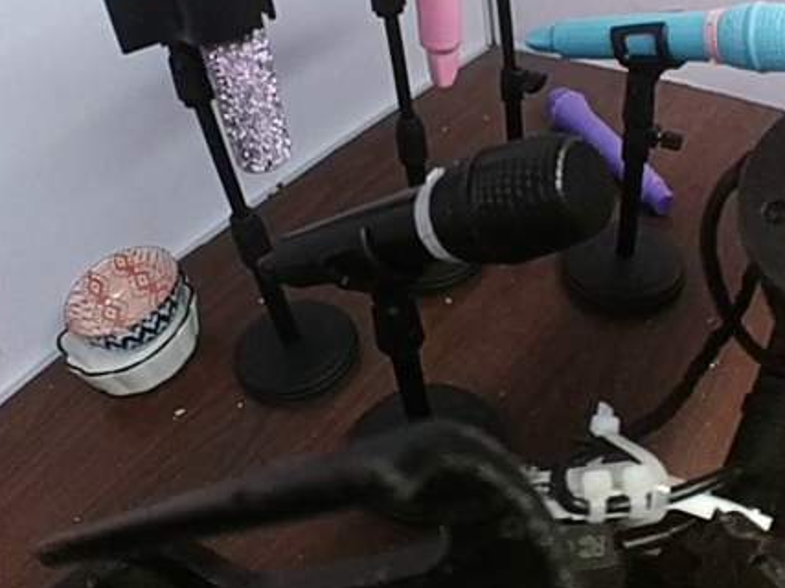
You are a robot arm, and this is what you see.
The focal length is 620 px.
Which direction, left or right, must x grow across the image so that the black microphone at [535, 197] gets a smaller x than the blue microphone at [767, 37]? Answer in JSON.

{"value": "right"}

If your eyes travel up the frame, which of the blue microphone at [767, 37] or the black microphone at [535, 197] is the final one they meet? Answer in JSON.

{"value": "the blue microphone"}

A curtain is lowered over the photo from its top edge. Which of the blue microphone at [767, 37] or the black microphone at [535, 197] gets covered first? Answer in JSON.

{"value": "the blue microphone"}

After spinning the image a half circle, would the black microphone at [535, 197] lie left or right of centre? Answer in JSON.

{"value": "left"}

